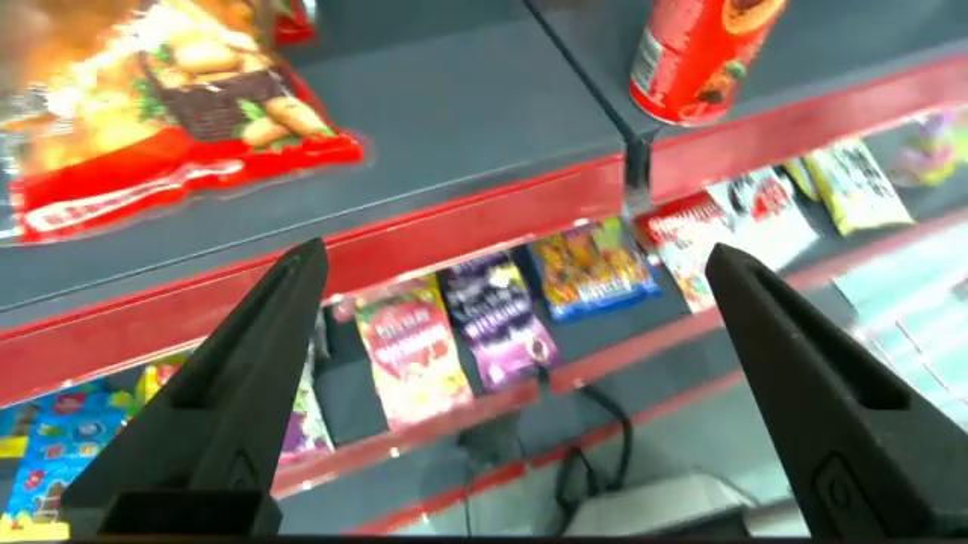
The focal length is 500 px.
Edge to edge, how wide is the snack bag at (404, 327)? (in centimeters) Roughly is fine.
I'd put it at 11 cm.

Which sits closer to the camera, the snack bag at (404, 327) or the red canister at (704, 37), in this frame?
The red canister is closest.

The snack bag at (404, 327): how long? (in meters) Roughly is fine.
0.16 m, roughly.

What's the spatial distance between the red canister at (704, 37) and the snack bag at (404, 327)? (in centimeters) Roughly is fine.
They're about 47 cm apart.

